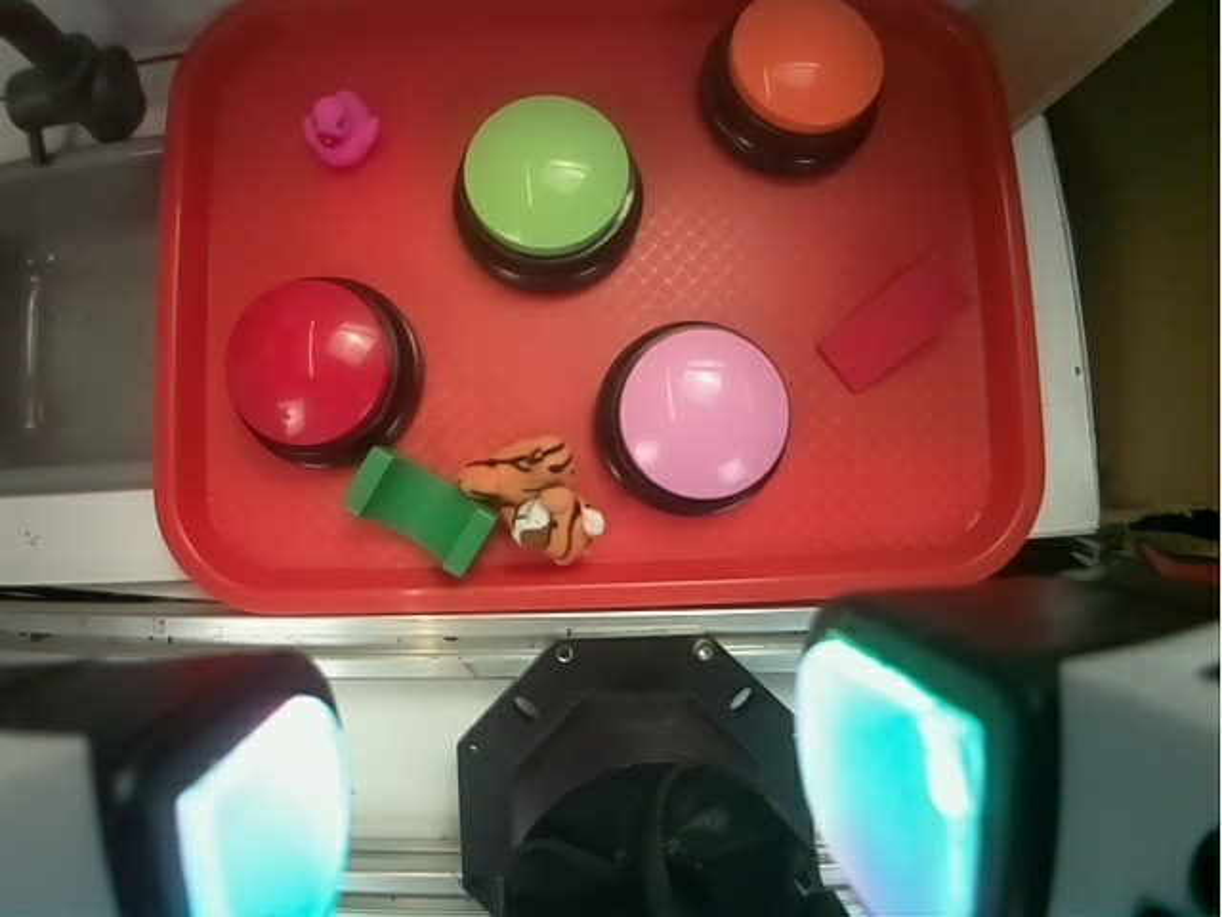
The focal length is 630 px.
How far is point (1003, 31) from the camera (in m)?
0.274
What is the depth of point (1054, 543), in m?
0.294
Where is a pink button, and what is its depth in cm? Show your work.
Position in the image: (697, 413)
Endpoints: (596, 419), (789, 419)
Size in the image = 789 − 596 = 193 px
Real size ≈ 8.1 cm
Depth = focal length × real size / size in the image = 630 × 8.1 / 193 = 26.4 cm
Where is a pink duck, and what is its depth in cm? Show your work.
Position in the image: (338, 128)
Endpoints: (315, 103), (366, 154)
Size in the image = √((366 − 315)² + (154 − 103)²) = 72 px
Real size ≈ 3.1 cm
Depth = focal length × real size / size in the image = 630 × 3.1 / 72 = 27.1 cm
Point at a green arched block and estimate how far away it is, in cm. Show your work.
Position in the image: (415, 509)
Endpoints: (360, 472), (482, 547)
Size in the image = √((482 − 360)² + (547 − 472)²) = 143 px
Real size ≈ 5.9 cm
Depth = focal length × real size / size in the image = 630 × 5.9 / 143 = 26.0 cm
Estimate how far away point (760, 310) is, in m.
0.297
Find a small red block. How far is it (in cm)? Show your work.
Position in the image: (892, 321)
Endpoints: (875, 296), (916, 351)
Size in the image = √((916 − 875)² + (351 − 296)²) = 69 px
Real size ≈ 3.3 cm
Depth = focal length × real size / size in the image = 630 × 3.3 / 69 = 30.1 cm
